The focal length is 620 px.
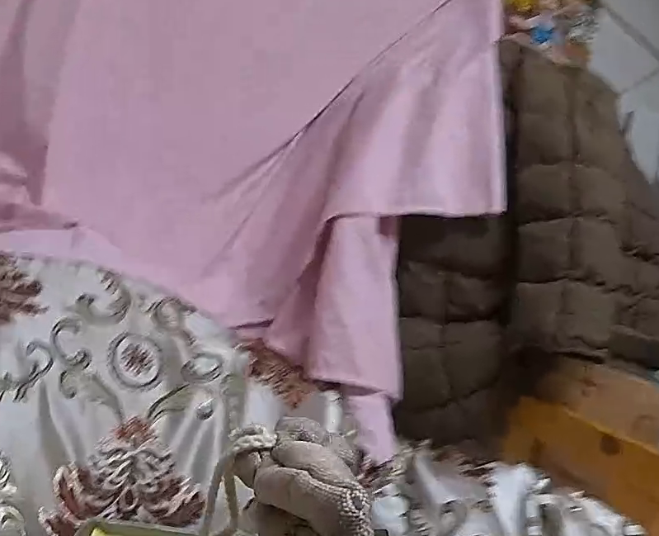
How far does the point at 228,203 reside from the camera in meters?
1.047

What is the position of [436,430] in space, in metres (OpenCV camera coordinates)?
(0.148, 0.222, 0.823)

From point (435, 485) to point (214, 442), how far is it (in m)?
0.271

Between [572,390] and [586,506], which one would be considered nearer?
[586,506]

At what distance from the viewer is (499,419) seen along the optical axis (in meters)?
0.817

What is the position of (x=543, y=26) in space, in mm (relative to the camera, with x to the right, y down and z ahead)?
(521, -635, 1423)

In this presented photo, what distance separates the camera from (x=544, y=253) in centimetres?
78.6

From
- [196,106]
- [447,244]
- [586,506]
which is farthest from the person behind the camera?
[196,106]

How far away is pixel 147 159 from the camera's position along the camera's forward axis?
3.213ft

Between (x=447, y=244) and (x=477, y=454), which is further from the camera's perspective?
(x=447, y=244)

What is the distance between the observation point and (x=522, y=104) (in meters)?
0.876

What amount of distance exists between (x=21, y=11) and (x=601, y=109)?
93.7cm

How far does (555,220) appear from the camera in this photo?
79.6cm

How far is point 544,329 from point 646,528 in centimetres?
27.4

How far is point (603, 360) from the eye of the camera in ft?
2.345

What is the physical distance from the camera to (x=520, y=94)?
884 mm

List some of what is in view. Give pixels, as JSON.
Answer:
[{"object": "beige woven cloth", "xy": [317, 481]}]

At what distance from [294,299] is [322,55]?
1.565 ft
